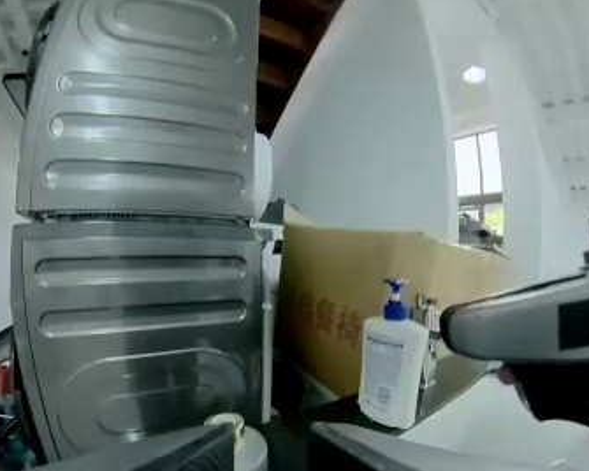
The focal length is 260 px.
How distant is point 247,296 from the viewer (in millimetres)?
561

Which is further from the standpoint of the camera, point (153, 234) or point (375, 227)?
point (375, 227)

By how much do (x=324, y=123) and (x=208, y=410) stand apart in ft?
5.273

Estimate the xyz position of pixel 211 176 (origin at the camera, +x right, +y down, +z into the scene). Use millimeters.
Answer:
(-166, -125, 536)

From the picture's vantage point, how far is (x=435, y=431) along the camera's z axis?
0.298 metres

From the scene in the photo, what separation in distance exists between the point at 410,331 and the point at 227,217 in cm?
40.7

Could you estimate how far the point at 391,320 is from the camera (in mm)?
329

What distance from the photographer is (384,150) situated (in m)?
1.274

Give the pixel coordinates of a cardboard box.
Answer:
(359,315)

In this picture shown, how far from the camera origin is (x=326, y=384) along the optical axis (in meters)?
0.661

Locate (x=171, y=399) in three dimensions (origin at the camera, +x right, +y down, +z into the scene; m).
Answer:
(-0.252, 0.330, 0.436)

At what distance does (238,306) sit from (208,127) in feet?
1.270

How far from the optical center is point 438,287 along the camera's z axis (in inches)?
20.08

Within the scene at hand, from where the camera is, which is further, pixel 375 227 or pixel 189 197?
pixel 375 227

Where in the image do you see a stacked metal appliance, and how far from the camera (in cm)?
(145, 326), 43.1 cm

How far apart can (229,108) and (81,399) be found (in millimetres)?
675

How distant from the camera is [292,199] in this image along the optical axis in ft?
6.099

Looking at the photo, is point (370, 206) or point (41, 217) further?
point (370, 206)

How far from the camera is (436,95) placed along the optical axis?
106.3 centimetres
